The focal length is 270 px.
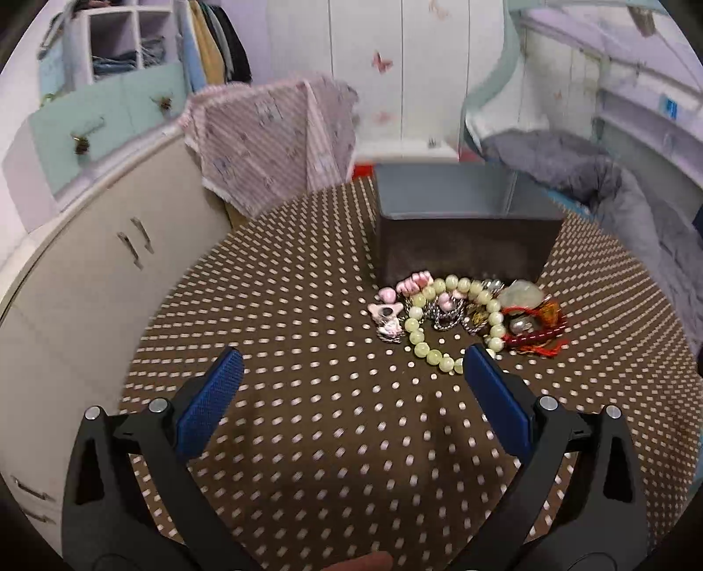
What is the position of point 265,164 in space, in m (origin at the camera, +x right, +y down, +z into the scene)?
(-0.312, -0.385, 0.887)

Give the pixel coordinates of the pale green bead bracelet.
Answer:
[439,325]

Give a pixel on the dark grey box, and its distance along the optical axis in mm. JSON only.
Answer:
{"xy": [462, 232], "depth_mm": 171}

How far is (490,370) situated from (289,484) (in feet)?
0.373

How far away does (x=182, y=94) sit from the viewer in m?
0.741

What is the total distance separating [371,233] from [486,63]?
164.6 centimetres

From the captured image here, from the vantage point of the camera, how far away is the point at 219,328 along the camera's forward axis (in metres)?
0.187

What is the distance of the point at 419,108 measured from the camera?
135.5 cm

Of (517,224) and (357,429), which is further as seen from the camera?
(517,224)

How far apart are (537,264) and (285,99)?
868 millimetres

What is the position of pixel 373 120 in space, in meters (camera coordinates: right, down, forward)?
(0.124, -0.895, 1.425)

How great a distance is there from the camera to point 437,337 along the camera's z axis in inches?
6.77

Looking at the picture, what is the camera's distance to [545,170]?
2.962ft

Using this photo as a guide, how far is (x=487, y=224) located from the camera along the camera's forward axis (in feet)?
0.541

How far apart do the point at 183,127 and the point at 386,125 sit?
1.136m

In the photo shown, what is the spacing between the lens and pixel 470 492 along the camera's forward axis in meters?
0.095

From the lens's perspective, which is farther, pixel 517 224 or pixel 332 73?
pixel 332 73

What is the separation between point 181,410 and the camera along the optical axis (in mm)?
64

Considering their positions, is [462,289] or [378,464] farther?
[462,289]

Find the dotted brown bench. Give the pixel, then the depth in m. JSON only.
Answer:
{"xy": [307, 417], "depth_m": 0.137}
